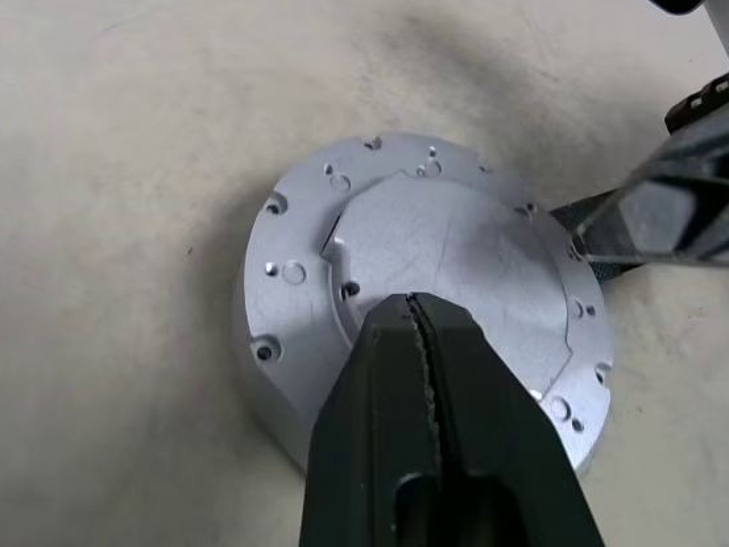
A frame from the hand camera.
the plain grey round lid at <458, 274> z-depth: 121 mm
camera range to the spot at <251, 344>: 101 mm
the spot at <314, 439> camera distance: 65 mm
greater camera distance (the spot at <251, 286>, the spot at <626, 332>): the spot at <626, 332>
